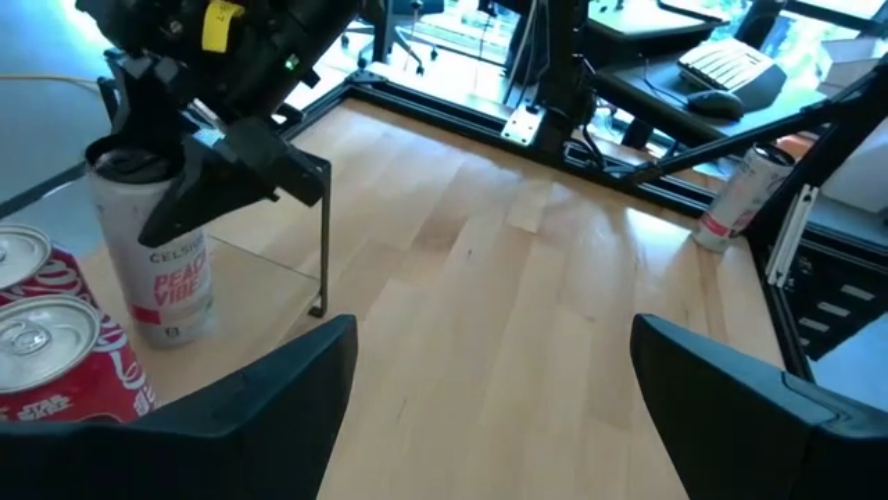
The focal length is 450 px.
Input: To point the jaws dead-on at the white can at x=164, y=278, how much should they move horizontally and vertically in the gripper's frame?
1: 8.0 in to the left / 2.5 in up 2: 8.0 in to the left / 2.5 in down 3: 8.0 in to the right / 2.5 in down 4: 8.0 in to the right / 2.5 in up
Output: 2
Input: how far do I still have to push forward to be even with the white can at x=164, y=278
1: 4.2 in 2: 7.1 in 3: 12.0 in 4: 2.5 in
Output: 2
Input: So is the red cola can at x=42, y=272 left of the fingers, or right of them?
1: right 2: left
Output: 2
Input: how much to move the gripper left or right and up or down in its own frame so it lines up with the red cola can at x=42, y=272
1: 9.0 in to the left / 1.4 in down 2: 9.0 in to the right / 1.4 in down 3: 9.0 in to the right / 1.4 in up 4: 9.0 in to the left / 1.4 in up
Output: 1
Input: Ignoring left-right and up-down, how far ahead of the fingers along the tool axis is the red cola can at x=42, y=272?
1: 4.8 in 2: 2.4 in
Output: 1
